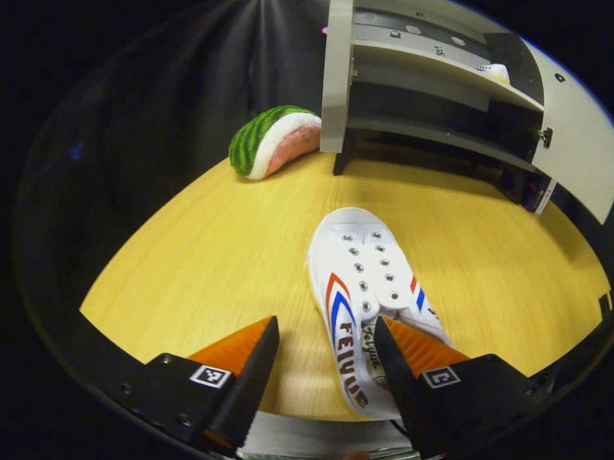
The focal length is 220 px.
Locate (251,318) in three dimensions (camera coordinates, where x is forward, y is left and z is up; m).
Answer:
(0.167, 0.050, -0.087)

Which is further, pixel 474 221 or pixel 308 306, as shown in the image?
pixel 474 221

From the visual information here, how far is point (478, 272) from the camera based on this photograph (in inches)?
7.45

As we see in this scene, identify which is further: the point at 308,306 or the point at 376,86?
the point at 376,86

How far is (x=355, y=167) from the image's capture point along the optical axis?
1.376ft

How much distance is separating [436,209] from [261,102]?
2.566ft

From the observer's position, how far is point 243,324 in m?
0.16

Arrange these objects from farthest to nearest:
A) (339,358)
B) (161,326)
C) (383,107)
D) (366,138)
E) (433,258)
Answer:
1. (366,138)
2. (383,107)
3. (433,258)
4. (161,326)
5. (339,358)

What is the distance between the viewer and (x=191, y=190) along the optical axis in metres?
0.37

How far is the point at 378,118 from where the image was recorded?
35.9 centimetres

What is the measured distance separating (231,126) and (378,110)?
517 millimetres

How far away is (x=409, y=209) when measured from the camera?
29.4 centimetres

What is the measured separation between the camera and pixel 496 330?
0.12 m

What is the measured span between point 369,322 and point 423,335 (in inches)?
1.82

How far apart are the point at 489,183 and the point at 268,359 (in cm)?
64.2

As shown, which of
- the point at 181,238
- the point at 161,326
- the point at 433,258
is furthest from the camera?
the point at 181,238

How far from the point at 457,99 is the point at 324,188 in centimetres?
55.0

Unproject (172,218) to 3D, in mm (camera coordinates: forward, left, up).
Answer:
(300, 222, 23)

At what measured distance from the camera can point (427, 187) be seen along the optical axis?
0.35 meters

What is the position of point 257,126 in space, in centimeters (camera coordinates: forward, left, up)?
(32.9, 9.1, 20.8)

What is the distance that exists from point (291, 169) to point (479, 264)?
0.38 metres

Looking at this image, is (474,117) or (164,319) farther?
(474,117)

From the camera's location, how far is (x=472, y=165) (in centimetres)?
51.7
